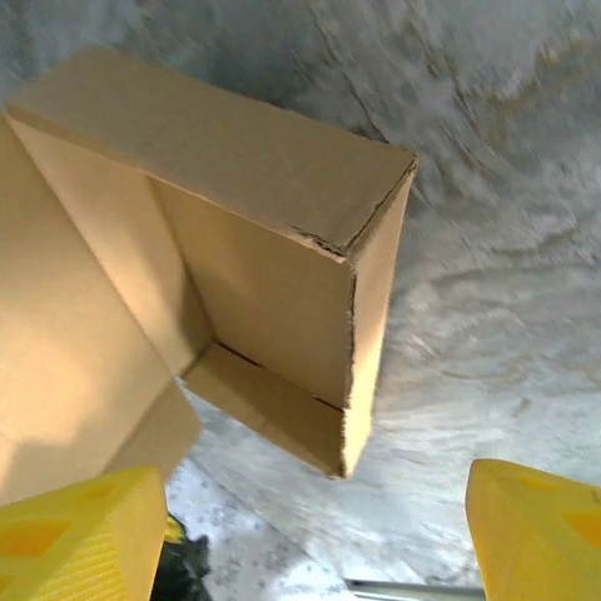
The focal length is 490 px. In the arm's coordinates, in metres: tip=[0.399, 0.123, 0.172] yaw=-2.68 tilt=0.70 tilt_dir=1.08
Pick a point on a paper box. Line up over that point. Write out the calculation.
Paper box: pixel (261, 287)
Going straight down, the gripper lands at: (546, 137)
Gap right in the picture: about -0.131 m
Gap up in the picture: about -0.131 m
Picture right, in the arm's axes = (cos(yaw), sin(yaw)) = (cos(-2.68), sin(-2.68)) = (-0.895, -0.445)
Picture up, in the arm's axes = (-sin(yaw), cos(yaw)) = (0.445, -0.895)
Move = gap right * picture right + gap up * picture up = -0.131 * (-0.895, -0.445) + (-0.131) * (0.445, -0.895) = (0.059, 0.176) m
New position = tip + move = (0.399, 0.123) + (0.059, 0.176) = (0.458, 0.299) m
Distance to move = sqrt(0.059^2 + 0.176^2) = 0.186 m
Lined up before the move (within 0.02 m)? 0.186 >= 0.02, so no
